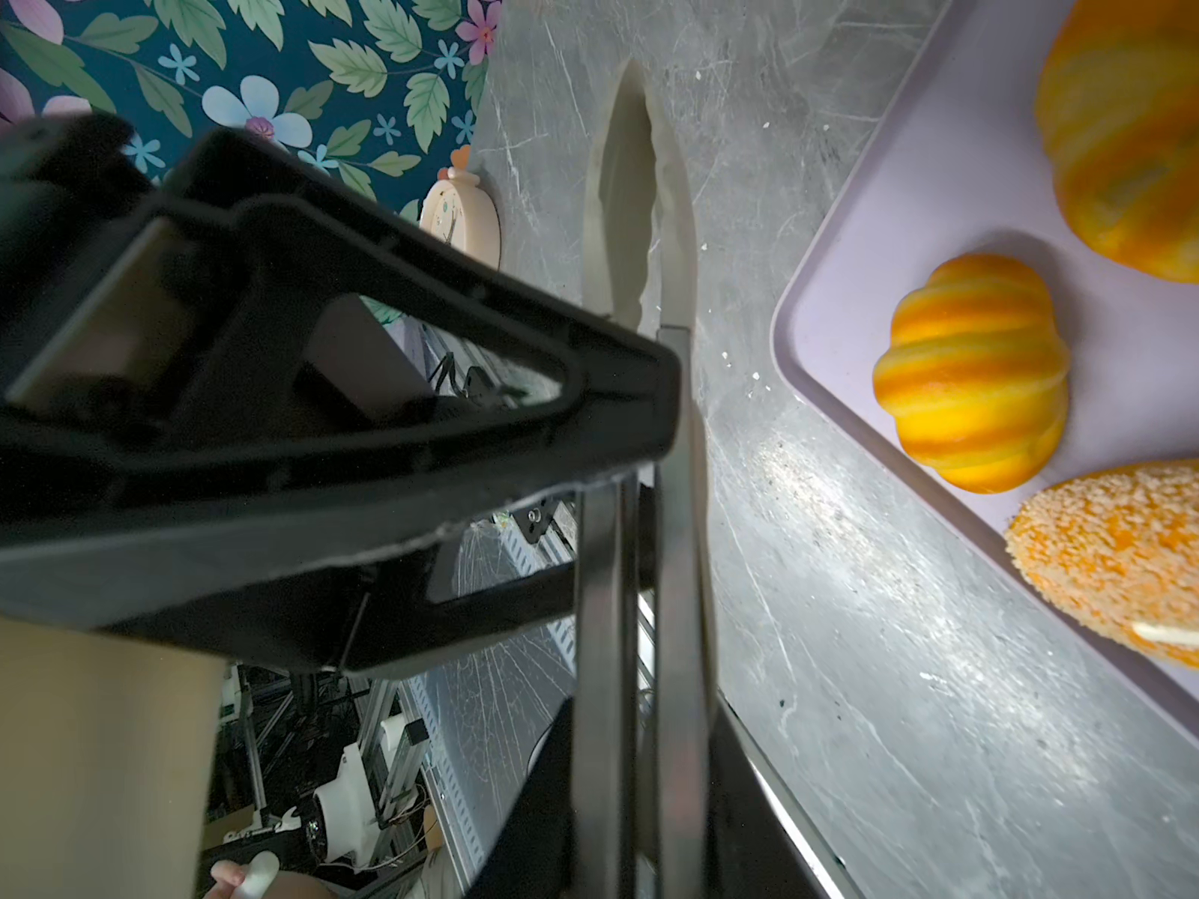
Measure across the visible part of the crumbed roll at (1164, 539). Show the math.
Actual size ≈ 6.0 cm
Edges: (1164, 463), (1164, 659)
Size in pixels = 659 − 463 = 196 px
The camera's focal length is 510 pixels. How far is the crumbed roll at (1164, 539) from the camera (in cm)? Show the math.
Distance from the camera = focal length × actual size ÷ size in pixels = 510 × 6.0 ÷ 196 = 15.6 cm
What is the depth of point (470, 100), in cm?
61.3
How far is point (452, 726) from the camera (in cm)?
67.1
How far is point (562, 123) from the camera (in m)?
0.443
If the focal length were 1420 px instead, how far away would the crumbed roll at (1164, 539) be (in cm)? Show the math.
Distance from the camera = focal length × actual size ÷ size in pixels = 1420 × 6.0 ÷ 196 = 43.5 cm
